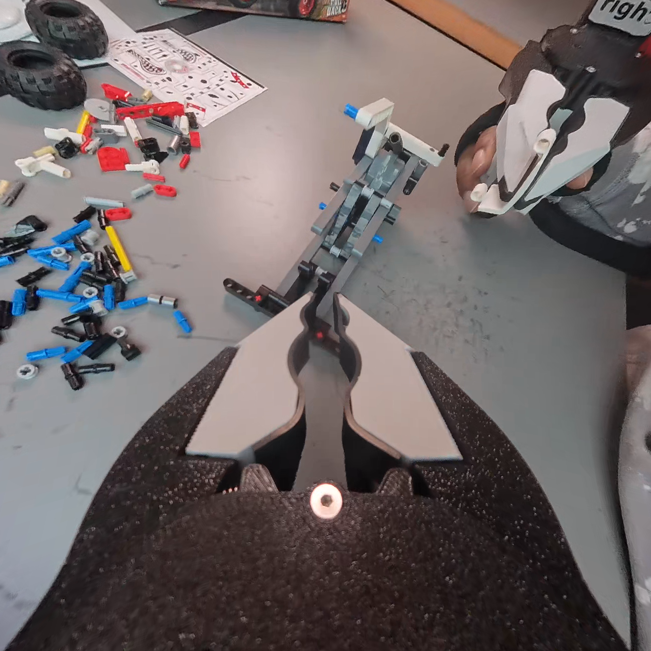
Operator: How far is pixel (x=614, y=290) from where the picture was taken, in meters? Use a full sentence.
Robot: Measured from the camera, pixel (x=614, y=290) is 0.302 m away.
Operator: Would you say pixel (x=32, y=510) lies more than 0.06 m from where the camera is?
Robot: yes
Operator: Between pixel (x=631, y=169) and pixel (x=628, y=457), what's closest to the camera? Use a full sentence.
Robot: Pixel (x=631, y=169) and pixel (x=628, y=457) differ in depth, and the closer of them is pixel (x=628, y=457).
